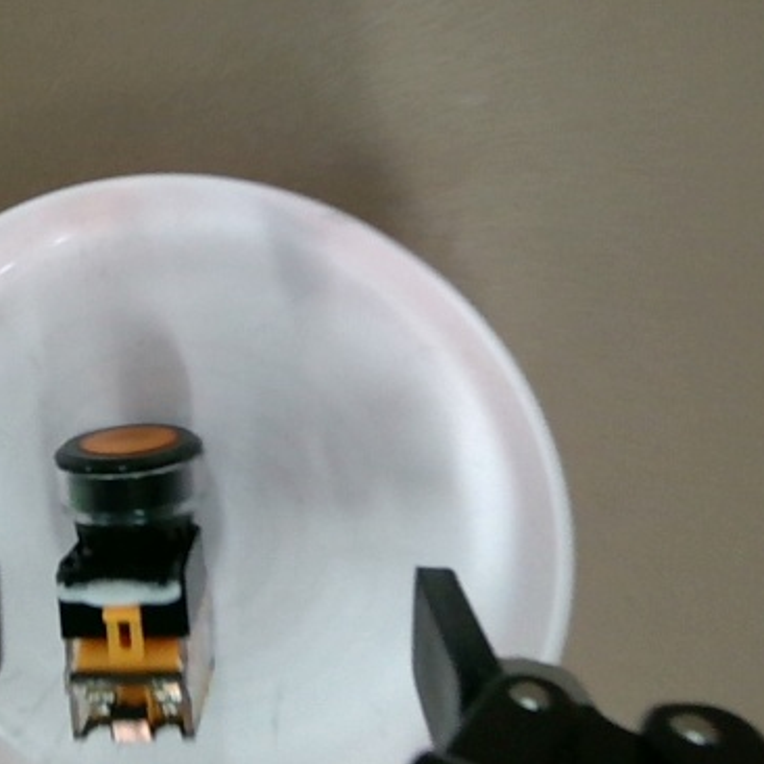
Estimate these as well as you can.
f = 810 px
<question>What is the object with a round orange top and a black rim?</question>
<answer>A push button switch</answer>
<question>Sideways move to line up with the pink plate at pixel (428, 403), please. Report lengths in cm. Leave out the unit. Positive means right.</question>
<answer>5.0</answer>
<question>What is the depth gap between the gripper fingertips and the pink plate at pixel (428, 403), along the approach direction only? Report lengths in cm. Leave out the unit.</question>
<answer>3.4</answer>
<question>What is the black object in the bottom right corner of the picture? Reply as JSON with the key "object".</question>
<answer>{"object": "robot gripper"}</answer>
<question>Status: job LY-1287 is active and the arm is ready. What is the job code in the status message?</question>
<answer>The job code is LY-1287.</answer>
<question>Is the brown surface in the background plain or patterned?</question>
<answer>Mostly plain</answer>
